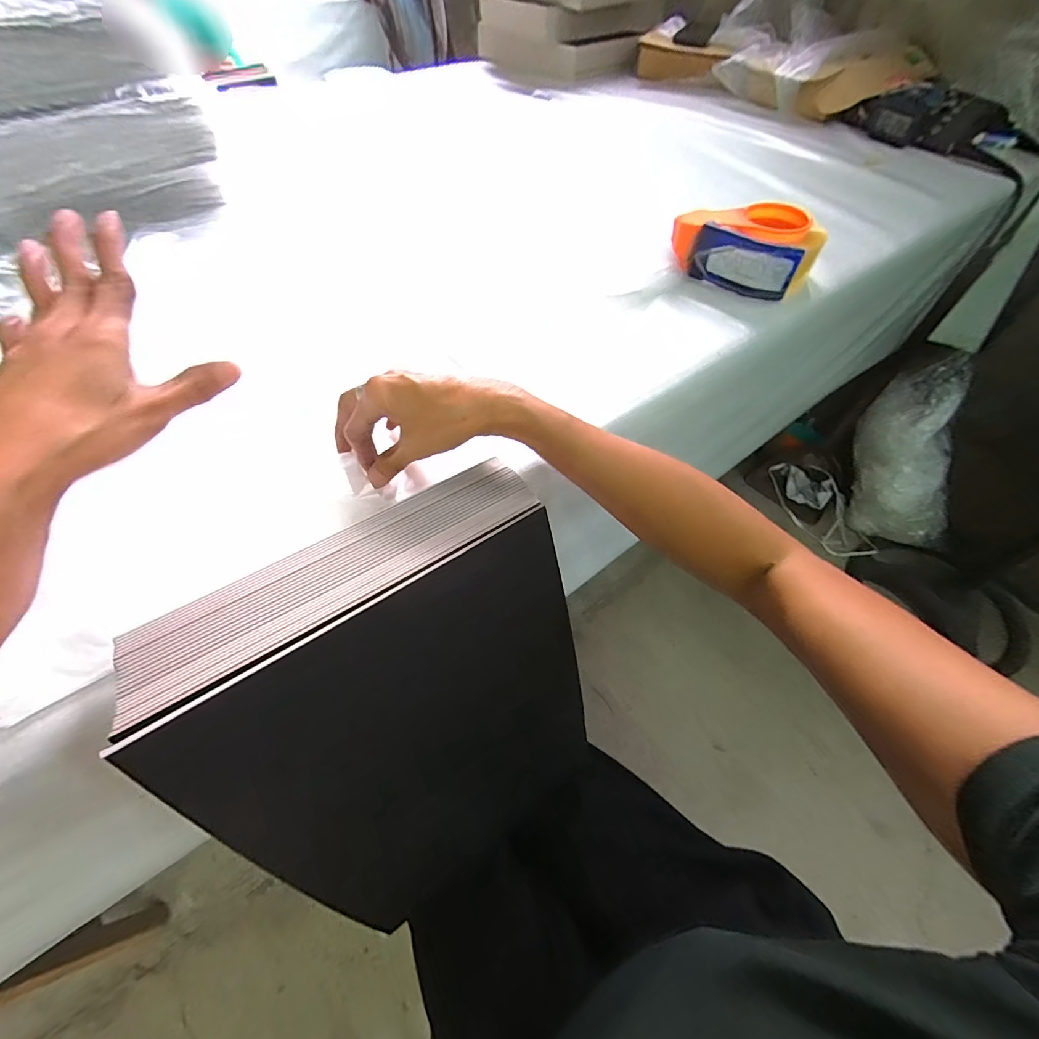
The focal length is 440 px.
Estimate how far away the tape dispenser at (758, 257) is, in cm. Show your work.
Endpoints: (672, 225), (819, 254)
True size ~ 18.0 cm
Size in the image = sqrt((819 - 672)**2 + (254 - 225)**2) = 150 px
Depth = focal length * true size / size in the image = 440 * 18.0 / 150 = 52.8 cm
